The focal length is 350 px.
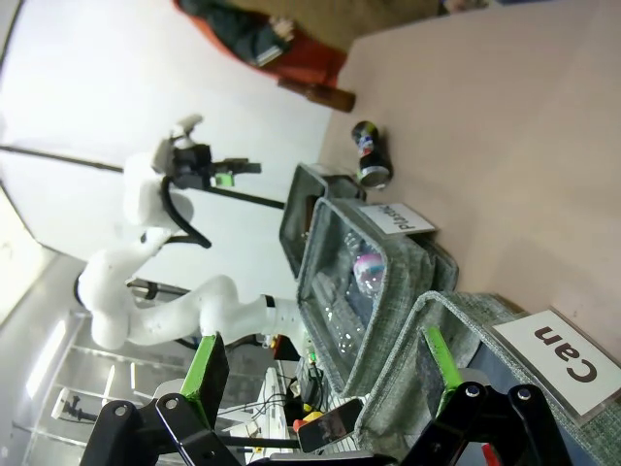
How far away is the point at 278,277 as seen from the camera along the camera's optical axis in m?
1.901

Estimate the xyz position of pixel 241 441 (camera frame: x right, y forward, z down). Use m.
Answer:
(-0.153, 0.679, 0.441)

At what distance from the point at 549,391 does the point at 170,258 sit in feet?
6.023

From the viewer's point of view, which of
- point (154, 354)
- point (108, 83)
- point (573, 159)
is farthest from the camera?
point (154, 354)

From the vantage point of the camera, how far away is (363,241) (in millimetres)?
565

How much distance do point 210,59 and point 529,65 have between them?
116.7 centimetres

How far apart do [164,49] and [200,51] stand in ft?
0.467

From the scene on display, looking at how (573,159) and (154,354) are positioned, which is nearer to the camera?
(573,159)

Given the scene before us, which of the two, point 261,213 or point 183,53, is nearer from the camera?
point 183,53

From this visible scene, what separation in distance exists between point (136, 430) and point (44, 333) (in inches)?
134.67

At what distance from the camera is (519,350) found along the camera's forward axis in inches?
8.55

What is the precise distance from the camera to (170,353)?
3750mm

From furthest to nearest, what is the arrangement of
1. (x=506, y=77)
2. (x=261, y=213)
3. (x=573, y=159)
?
(x=261, y=213) → (x=506, y=77) → (x=573, y=159)

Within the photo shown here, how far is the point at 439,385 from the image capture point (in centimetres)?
10.9

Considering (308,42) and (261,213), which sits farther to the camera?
(261,213)

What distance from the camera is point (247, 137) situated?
136.1cm

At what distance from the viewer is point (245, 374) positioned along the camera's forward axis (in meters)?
3.753

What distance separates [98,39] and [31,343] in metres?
2.524

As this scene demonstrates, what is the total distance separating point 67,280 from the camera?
2.963 metres

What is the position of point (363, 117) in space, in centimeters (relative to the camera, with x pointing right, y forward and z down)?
(11.9, 76.9, -27.6)

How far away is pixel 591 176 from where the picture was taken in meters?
0.241

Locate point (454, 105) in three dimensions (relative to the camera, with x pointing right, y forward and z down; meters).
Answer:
(0.205, 0.454, -0.191)

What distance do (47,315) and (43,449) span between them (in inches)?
48.36
